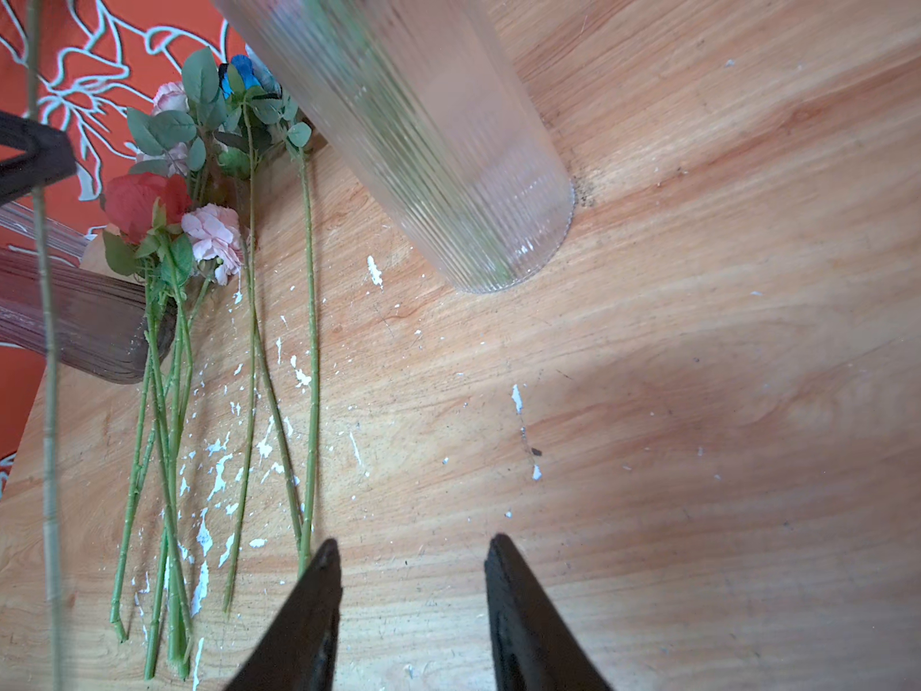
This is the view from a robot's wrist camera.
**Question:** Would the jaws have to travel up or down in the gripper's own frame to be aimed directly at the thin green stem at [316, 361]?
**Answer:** Shift down.

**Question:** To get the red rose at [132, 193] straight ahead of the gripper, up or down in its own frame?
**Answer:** It's up.

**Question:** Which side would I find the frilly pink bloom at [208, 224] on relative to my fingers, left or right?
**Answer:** Left!

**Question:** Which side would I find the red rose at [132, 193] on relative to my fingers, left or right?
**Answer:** Left!

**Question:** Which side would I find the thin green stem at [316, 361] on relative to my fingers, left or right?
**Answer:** Left!

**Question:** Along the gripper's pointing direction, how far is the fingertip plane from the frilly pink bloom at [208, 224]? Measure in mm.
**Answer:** Estimated 307 mm.

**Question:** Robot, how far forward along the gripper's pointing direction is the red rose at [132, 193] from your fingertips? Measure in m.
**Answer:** Estimated 0.31 m.

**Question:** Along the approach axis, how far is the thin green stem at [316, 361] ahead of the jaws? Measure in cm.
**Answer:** Roughly 18 cm.

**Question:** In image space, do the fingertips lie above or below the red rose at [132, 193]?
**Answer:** The fingertips appear below the red rose at [132, 193] in the image.

